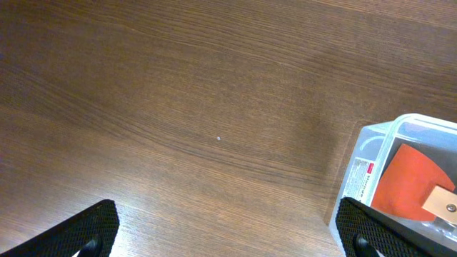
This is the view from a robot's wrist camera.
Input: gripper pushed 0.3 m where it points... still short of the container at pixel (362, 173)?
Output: No
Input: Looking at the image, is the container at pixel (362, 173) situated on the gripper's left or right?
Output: Right for the container at pixel (362, 173).
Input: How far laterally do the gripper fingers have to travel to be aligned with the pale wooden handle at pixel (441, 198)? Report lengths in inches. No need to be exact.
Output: Around 11 in to the right.
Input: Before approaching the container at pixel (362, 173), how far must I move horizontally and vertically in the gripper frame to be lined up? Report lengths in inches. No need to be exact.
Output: Move the gripper 6 in to the right and 4 in down.
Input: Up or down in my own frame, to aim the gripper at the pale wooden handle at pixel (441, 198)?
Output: The gripper should go down.
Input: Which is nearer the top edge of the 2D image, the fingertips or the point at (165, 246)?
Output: The fingertips are closer to the top edge than the point at (165, 246).
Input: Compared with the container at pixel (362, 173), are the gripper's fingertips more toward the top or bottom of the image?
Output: The gripper's fingertips are closer to the bottom edge than the container at pixel (362, 173).
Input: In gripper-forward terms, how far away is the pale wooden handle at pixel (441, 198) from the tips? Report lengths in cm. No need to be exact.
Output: Something like 15 cm.
